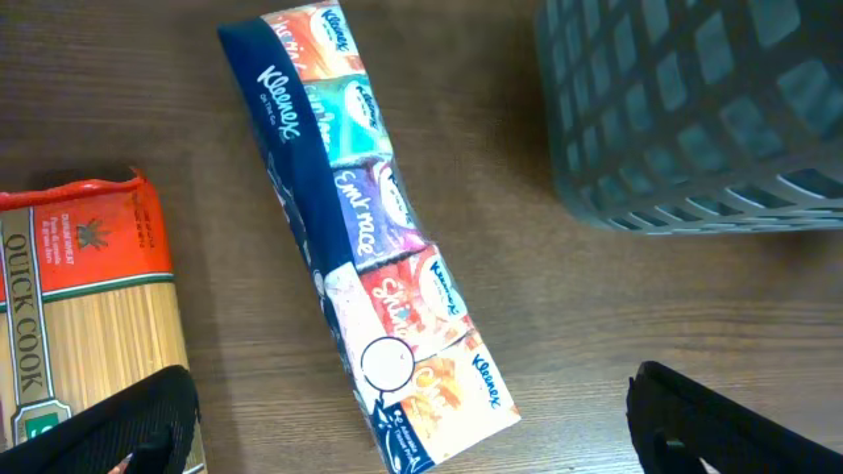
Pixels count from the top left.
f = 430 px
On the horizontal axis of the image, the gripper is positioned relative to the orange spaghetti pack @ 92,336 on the right.
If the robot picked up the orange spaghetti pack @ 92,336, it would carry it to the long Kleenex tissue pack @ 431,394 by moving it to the right in the frame.
